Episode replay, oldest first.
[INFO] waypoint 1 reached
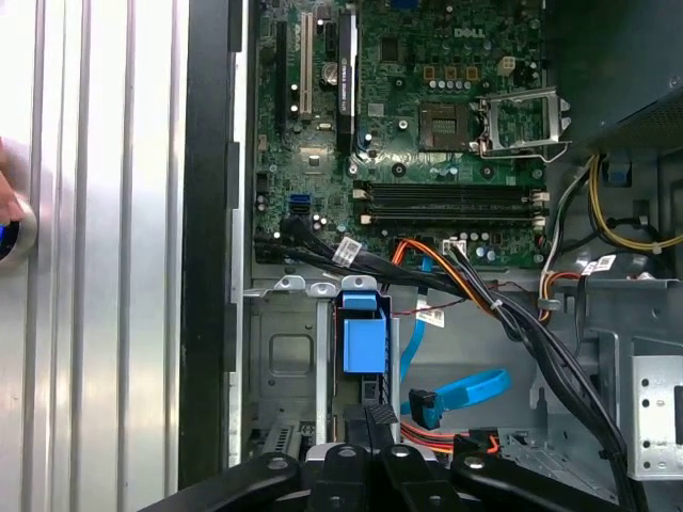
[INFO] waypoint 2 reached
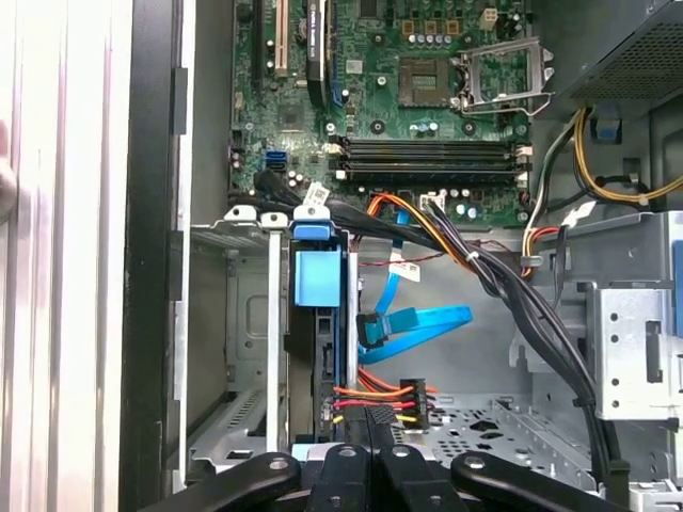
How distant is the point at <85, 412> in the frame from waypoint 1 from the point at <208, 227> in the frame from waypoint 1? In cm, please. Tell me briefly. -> Best guess: 27.1 cm.
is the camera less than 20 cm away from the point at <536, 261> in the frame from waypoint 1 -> No
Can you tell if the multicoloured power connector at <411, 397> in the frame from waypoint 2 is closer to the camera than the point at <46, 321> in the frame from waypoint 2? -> Yes
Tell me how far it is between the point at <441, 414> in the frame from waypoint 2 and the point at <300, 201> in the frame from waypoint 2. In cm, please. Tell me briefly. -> Just about 19.7 cm.
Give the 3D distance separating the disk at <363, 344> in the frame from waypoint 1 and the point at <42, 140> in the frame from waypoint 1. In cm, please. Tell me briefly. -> The distance is about 34.8 cm.
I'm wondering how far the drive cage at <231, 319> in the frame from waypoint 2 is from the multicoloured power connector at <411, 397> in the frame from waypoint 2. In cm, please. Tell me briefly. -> Close to 19.2 cm.
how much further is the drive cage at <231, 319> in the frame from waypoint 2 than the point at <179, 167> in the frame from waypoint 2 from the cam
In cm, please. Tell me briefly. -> 16.0 cm behind.
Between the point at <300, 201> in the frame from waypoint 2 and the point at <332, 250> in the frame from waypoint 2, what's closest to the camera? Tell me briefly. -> It looks like the point at <332, 250> in the frame from waypoint 2 is nearer.
